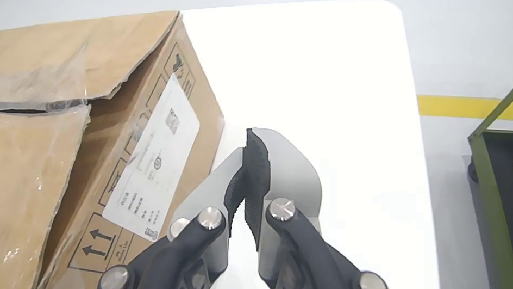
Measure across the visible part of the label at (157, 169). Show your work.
Real span ≈ 12.9 cm
Edges: (127, 230), (190, 104)
Span in pixels = sqrt((190 - 127)^2 + (230 - 104)^2) = 141 px
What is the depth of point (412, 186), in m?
0.275
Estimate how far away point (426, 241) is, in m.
0.246
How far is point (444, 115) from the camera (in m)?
0.974
